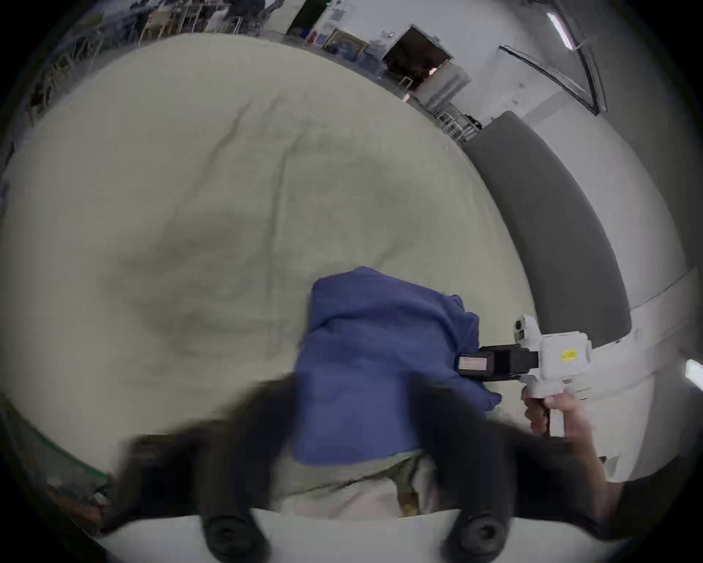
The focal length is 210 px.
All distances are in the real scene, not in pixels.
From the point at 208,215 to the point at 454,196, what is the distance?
1.996ft

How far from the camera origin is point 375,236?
0.272 m

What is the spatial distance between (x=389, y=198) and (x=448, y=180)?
386mm

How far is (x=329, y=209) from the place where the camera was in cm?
24.7

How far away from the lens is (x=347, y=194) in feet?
0.902

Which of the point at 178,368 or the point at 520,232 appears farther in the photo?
the point at 520,232

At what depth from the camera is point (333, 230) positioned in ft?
0.779

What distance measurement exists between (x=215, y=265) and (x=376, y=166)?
0.326 m

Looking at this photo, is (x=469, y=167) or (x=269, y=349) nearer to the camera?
(x=269, y=349)

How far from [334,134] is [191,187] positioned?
0.279 meters

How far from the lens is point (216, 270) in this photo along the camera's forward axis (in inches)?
5.99

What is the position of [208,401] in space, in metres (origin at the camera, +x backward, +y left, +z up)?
(-0.115, 0.107, -0.089)

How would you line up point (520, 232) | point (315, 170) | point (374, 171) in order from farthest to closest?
point (520, 232) > point (374, 171) > point (315, 170)

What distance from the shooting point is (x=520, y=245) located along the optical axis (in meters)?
0.846

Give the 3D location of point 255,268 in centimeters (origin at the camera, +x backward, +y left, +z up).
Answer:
(-17.2, 8.6, 1.2)

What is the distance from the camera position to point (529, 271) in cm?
79.5

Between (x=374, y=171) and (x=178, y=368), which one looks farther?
(x=374, y=171)

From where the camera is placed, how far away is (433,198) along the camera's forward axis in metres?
0.435

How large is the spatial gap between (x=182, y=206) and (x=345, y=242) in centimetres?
18.3

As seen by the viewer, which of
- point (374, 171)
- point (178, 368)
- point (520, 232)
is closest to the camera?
point (178, 368)

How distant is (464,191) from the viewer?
635 mm

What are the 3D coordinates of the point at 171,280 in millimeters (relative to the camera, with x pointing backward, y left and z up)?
(-128, 147, 1)
